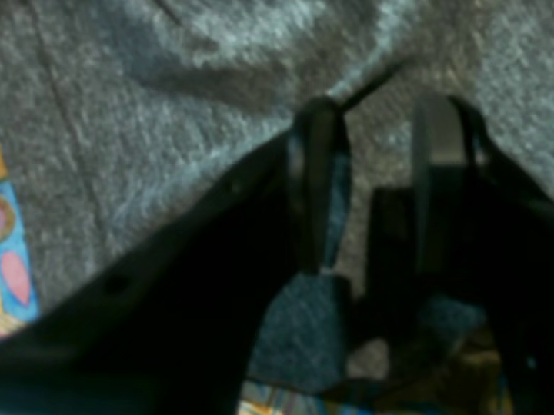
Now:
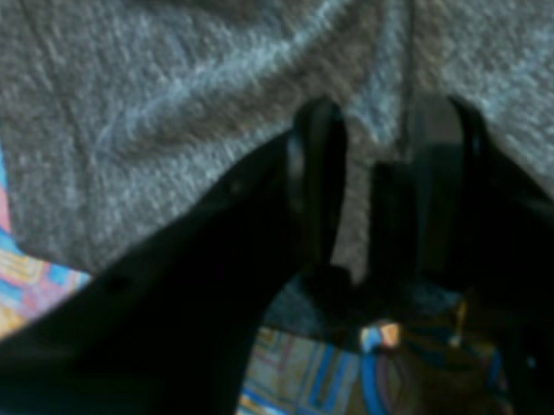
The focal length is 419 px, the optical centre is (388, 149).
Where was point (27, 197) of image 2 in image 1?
[48, 273]
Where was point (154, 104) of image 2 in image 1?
[169, 184]
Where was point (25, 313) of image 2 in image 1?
hidden
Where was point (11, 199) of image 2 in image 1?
[33, 275]
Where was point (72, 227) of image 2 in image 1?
hidden
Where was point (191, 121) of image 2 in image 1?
hidden
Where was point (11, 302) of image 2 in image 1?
hidden
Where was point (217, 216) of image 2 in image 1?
on the gripper
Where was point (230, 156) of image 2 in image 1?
hidden
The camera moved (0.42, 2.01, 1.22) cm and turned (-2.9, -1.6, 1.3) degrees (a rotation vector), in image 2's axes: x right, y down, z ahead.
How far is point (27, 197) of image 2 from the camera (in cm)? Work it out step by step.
Match in image 1: (48, 273)
Lens distortion: small
Corrected for the turn = (48, 273) rotated by (2.9, 1.6, -1.3) degrees = (74, 255)
Disparity in y = 255 - 197 = 58 px
Pixels from centre = 255 - 149 = 106 px
Depth = (focal length · move down - pixels from centre · move ahead) / disparity = (419 · 2.01 - 106 · 1.22) / 58 = (842.19 - 129.32) / 58 = 712.87 / 58 = 12.3 cm
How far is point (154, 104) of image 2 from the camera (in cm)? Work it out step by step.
Match in image 1: (169, 184)
Lens distortion: small
Corrected for the turn = (169, 184) rotated by (2.9, 1.6, -1.3) degrees = (185, 167)
Disparity in y = 167 - 104 = 63 px
Pixels from centre = 167 - 149 = 18 px
Depth = (focal length · move down - pixels from centre · move ahead) / disparity = (419 · 2.01 - 18 · 1.22) / 63 = (842.19 - 21.96) / 63 = 820.23 / 63 = 13.0 cm
